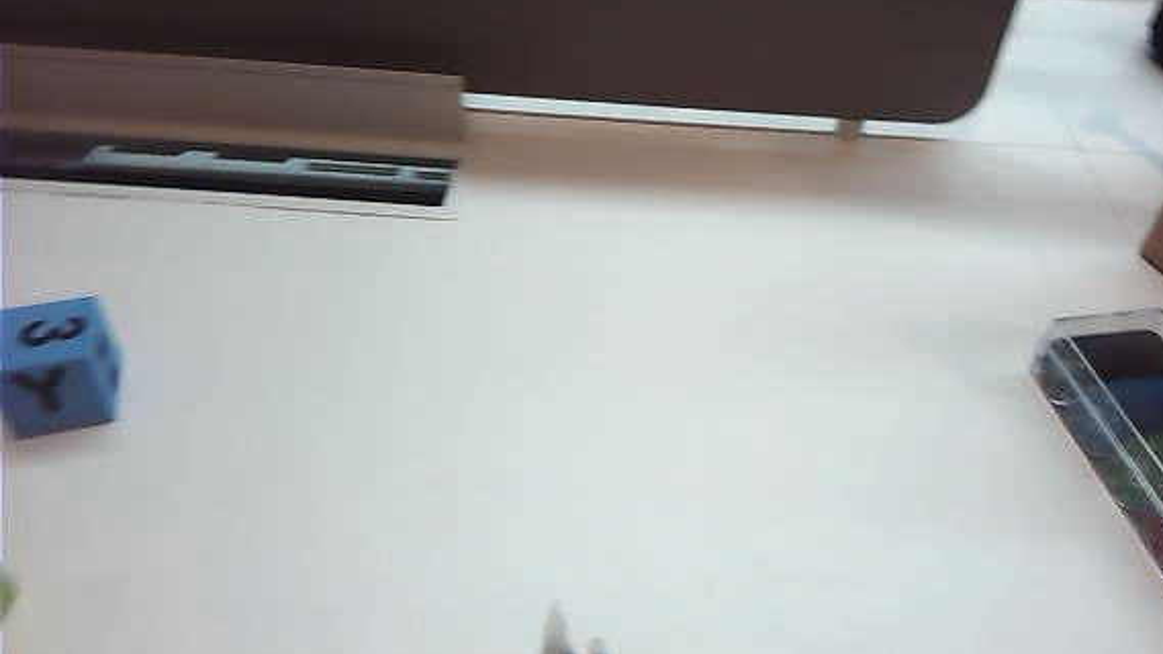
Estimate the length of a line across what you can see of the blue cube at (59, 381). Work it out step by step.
Real size ~ 7.0 cm
Edge pixels: (47, 303), (68, 431)
Size in pixels = sqrt((68 - 47)**2 + (431 - 303)**2) = 130 px
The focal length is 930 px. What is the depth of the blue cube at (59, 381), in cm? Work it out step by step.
Distance = focal length * real size / size in pixels = 930 * 7.0 / 130 = 50.1 cm
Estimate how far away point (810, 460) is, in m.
0.527
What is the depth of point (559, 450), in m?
0.520
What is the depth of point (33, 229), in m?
0.634
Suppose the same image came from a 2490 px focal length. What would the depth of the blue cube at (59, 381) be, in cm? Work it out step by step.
Distance = focal length * real size / size in pixels = 2490 * 7.0 / 130 = 134.1 cm
